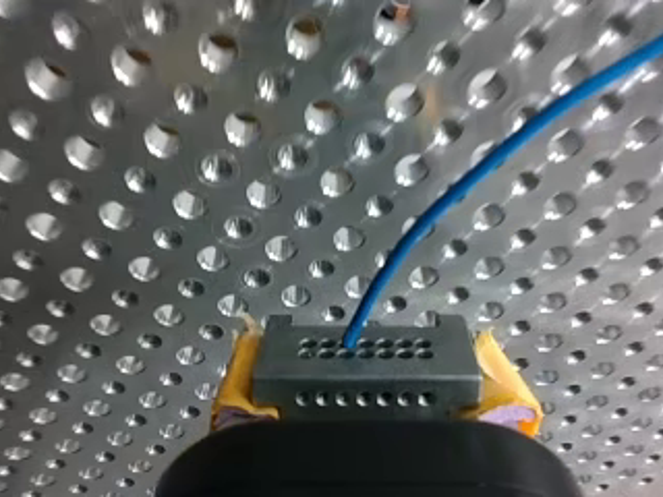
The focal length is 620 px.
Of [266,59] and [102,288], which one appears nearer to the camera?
[266,59]

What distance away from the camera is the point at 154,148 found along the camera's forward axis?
0.517 feet

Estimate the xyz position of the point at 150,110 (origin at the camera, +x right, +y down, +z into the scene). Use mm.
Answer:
(-43, -33, 151)

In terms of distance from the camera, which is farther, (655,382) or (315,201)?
(655,382)

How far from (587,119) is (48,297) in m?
0.159

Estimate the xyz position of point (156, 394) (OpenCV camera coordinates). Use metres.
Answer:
(-0.062, 0.052, 0.225)

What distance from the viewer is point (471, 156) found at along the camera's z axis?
0.161m

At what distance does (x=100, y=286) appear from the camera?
187 millimetres

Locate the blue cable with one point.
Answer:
(494,156)

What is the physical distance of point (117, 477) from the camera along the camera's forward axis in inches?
10.08

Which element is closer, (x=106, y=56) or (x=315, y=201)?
(x=106, y=56)

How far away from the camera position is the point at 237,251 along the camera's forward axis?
0.179 meters

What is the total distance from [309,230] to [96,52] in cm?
6.8

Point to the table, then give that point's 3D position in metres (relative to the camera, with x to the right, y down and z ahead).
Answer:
[69,208], at (-0.069, -0.011, 0.169)

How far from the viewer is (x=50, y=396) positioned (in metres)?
0.221

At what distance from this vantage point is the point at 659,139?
160mm

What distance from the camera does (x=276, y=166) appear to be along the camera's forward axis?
0.530 ft

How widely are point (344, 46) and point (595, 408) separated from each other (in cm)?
17.4

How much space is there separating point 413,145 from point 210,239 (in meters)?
0.062
